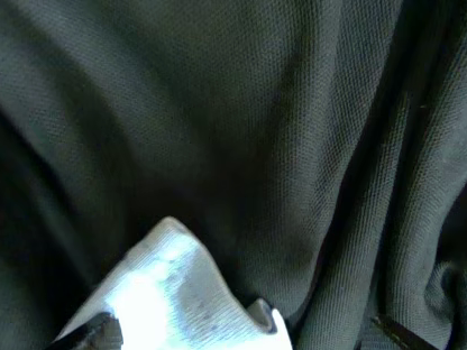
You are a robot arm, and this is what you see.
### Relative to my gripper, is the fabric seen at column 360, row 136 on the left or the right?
Right.

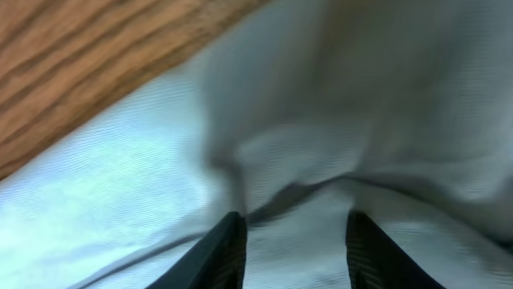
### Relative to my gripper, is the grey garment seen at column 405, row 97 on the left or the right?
Right.

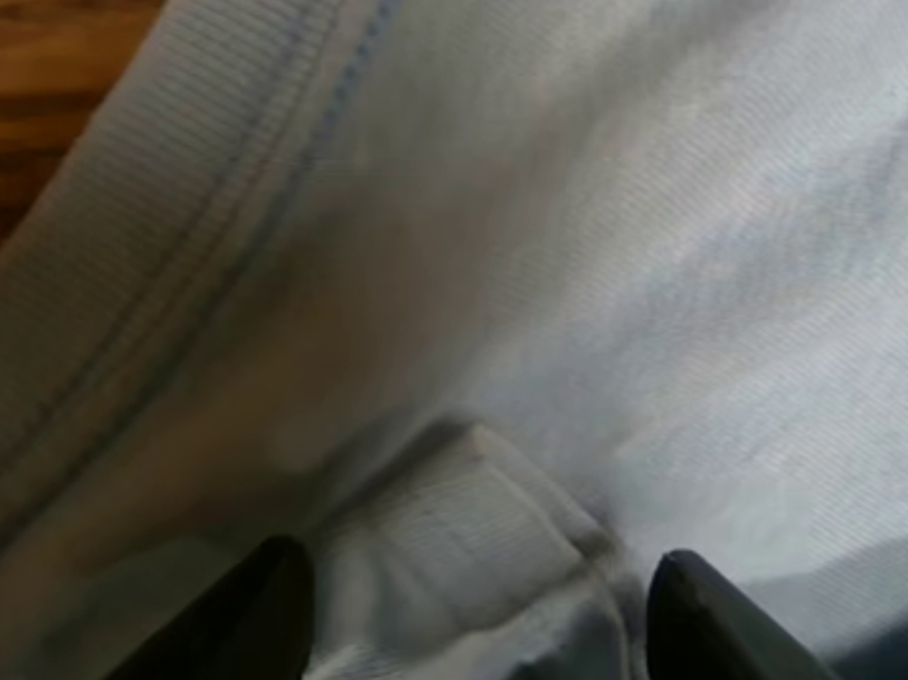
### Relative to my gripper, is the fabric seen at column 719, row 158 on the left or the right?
Right.

